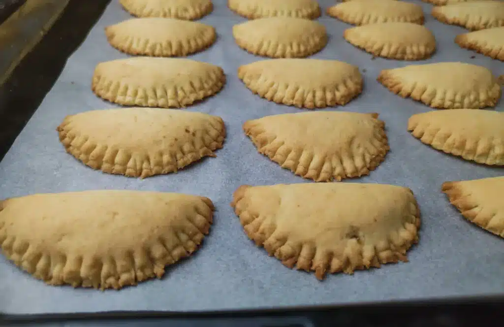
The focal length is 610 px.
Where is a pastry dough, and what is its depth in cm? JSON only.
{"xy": [330, 223], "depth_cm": 36.2}
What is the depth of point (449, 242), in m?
0.37
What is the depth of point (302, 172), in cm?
41.2
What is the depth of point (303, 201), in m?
0.37
